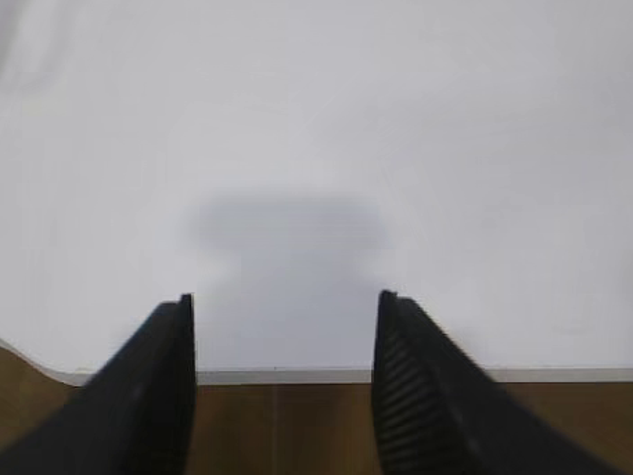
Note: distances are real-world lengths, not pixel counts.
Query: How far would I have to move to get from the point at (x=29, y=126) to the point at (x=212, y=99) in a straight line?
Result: 113 mm
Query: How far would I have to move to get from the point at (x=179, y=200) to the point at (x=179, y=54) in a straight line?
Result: 119 mm
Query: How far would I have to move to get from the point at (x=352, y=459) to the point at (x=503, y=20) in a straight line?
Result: 858 mm
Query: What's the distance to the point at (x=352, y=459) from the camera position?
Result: It's 1150 mm away.
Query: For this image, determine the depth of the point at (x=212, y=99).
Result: Depth: 425 mm.
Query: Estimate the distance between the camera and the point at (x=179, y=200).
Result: The camera is 382 mm from the point at (x=179, y=200).
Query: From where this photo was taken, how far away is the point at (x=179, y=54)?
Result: It's about 445 mm away.
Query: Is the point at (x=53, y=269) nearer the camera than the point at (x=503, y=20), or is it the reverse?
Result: The point at (x=53, y=269) is in front.
